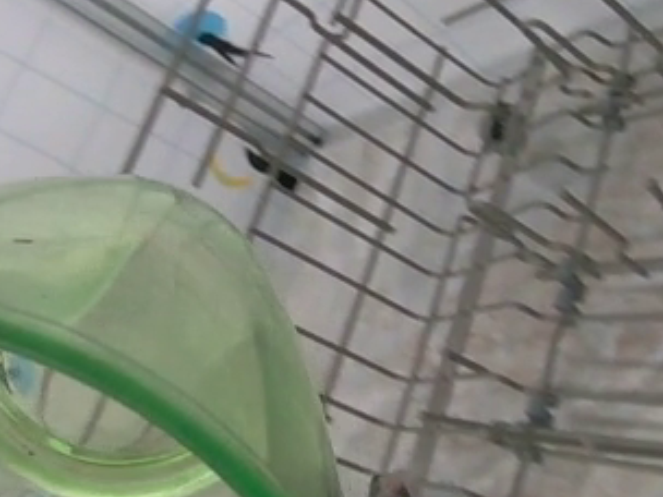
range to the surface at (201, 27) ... 32 in
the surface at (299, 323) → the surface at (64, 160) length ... 11 in
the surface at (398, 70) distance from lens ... 30 in
